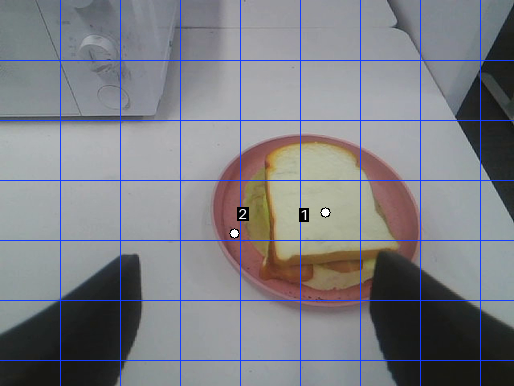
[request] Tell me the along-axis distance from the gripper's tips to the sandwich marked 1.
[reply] Around 23.6 centimeters
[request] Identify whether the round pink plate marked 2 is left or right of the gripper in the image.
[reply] Left
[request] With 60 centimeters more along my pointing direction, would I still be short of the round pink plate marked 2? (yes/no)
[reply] No
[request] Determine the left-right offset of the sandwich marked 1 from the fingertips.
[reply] 6.9 centimeters right
